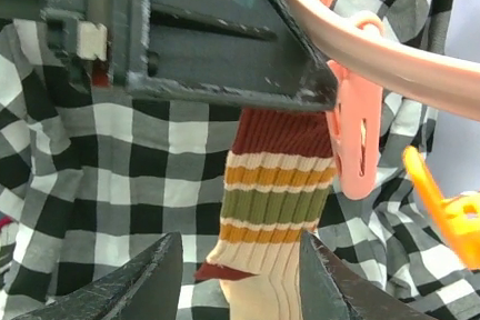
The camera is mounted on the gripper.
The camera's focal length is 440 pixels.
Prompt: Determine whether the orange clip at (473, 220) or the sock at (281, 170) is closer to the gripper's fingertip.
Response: Closer one's the orange clip.

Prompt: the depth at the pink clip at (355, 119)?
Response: The depth is 0.169 m.

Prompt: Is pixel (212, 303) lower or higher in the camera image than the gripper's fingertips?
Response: In the camera image, pixel (212, 303) appears lower than the gripper's fingertips.

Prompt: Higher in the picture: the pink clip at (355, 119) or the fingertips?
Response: In the picture, the pink clip at (355, 119) appears higher than the fingertips.

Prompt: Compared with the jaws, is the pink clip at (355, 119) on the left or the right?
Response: My answer: right.

